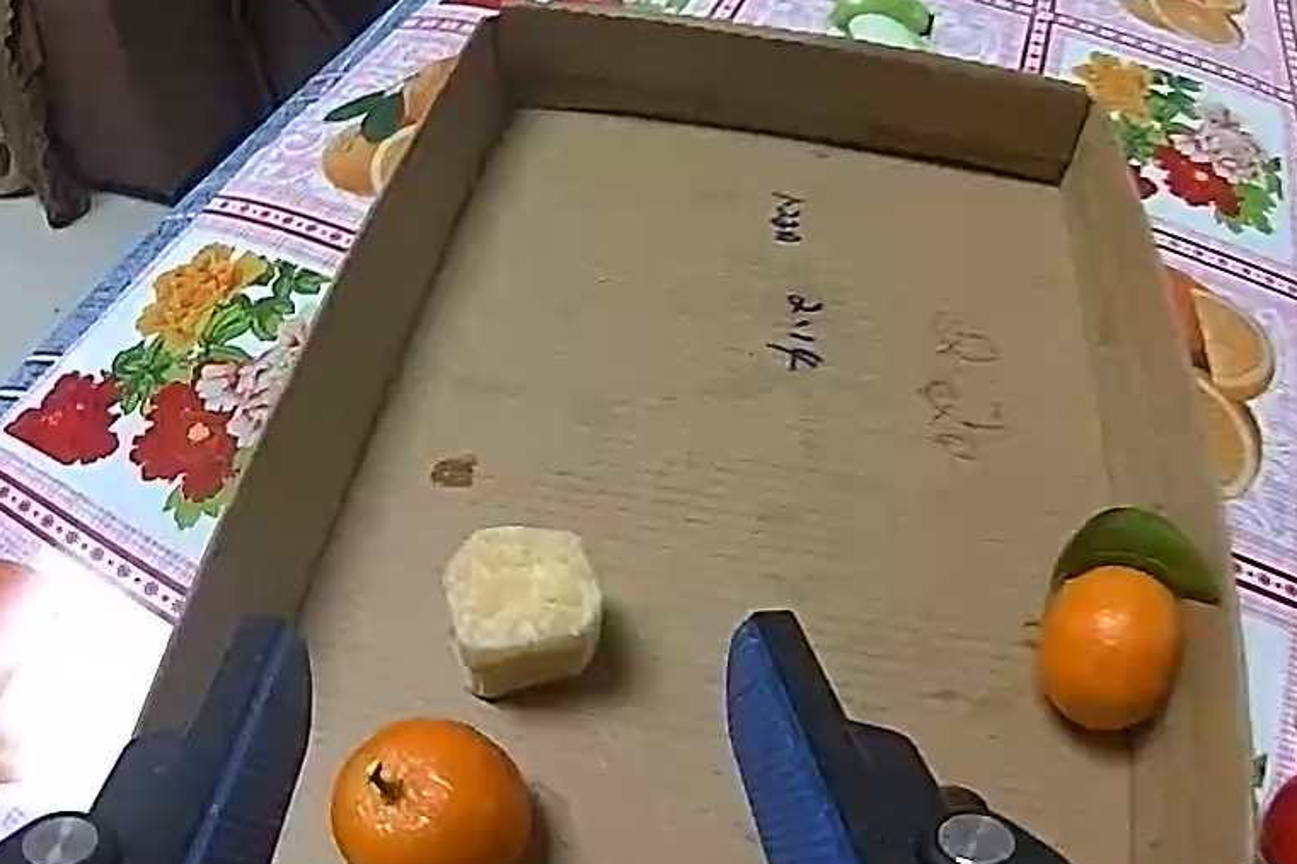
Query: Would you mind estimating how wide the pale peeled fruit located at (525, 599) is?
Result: It's about 2.9 centimetres across.
